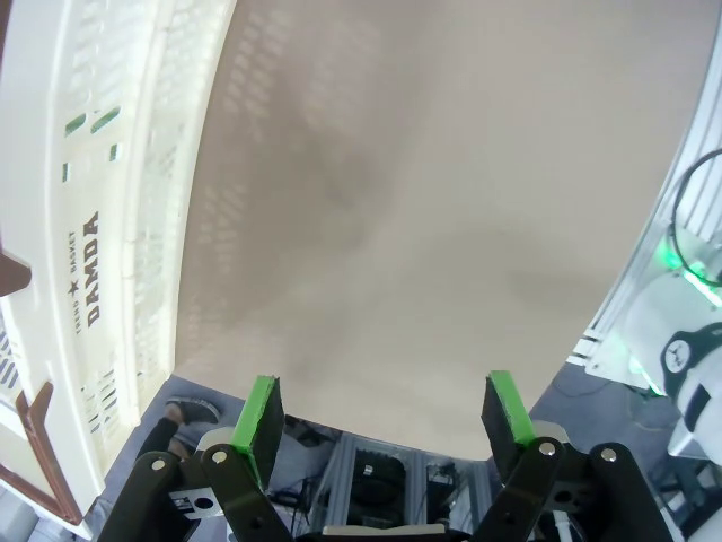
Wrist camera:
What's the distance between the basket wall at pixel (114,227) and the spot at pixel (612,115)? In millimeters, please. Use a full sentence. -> The distance of the basket wall at pixel (114,227) from the spot at pixel (612,115) is about 348 millimeters.
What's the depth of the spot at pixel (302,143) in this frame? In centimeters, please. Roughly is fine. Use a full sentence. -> The distance from the camera to the spot at pixel (302,143) is 28 centimeters.
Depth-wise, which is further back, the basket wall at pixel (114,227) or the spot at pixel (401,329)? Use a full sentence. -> Comparing the spot at pixel (401,329) and the basket wall at pixel (114,227), the more distant object is the spot at pixel (401,329).
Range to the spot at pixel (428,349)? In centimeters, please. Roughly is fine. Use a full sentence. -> Measured from the camera, the spot at pixel (428,349) is 35 centimeters away.
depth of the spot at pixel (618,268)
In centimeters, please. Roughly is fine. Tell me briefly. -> The spot at pixel (618,268) sits 30 centimeters from the camera.
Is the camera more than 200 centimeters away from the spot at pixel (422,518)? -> No
